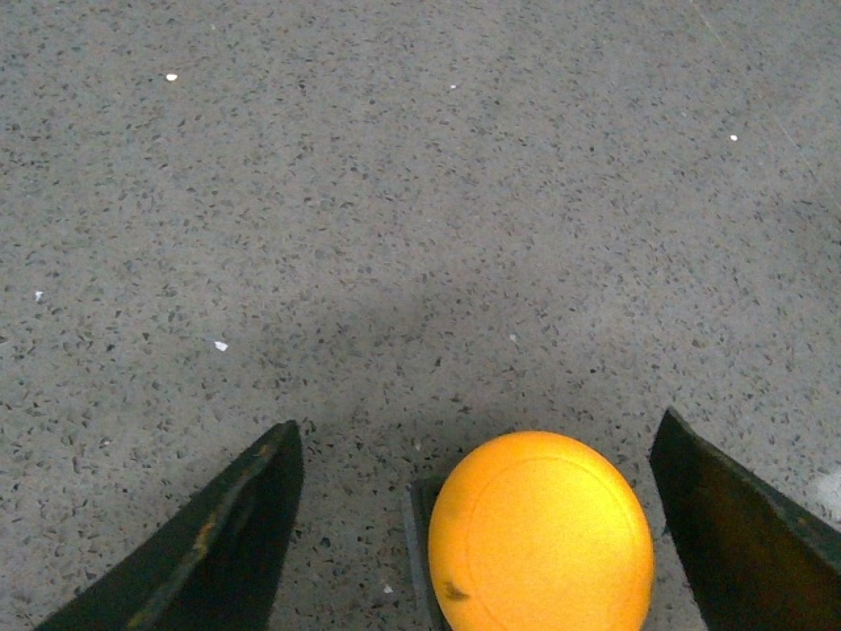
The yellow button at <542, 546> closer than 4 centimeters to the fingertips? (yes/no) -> yes
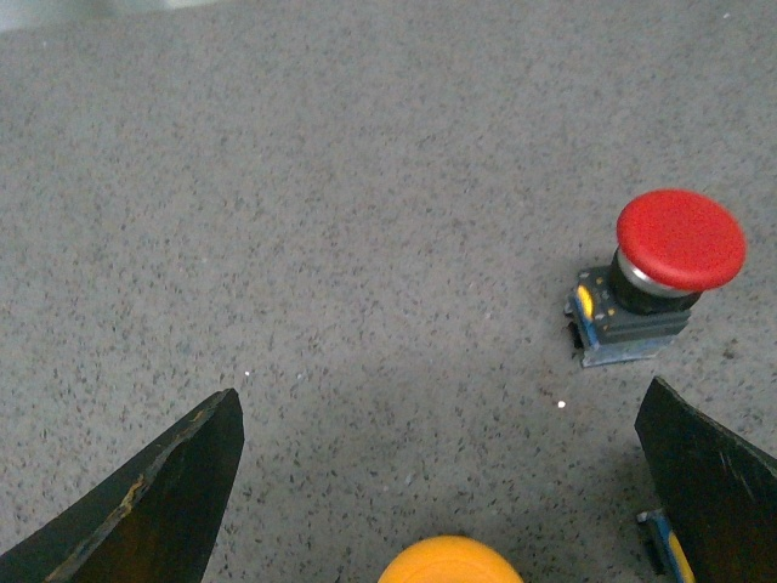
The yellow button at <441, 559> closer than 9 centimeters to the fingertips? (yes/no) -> yes
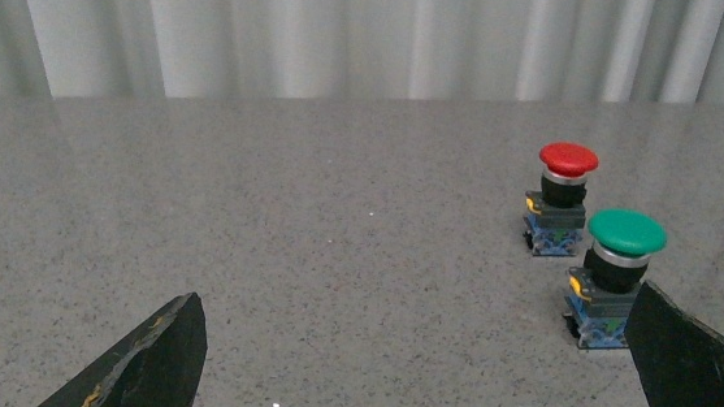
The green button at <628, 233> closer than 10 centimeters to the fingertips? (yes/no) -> no
